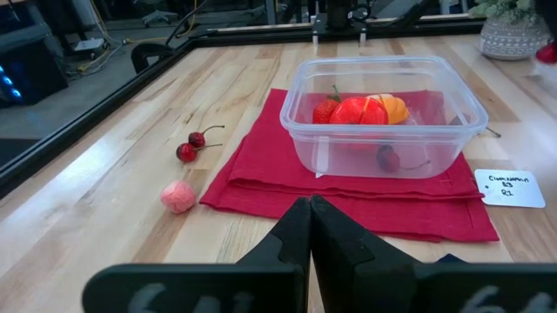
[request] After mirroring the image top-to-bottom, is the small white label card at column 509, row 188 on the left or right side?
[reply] right
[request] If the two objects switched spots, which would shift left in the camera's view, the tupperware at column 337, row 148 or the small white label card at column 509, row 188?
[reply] the small white label card
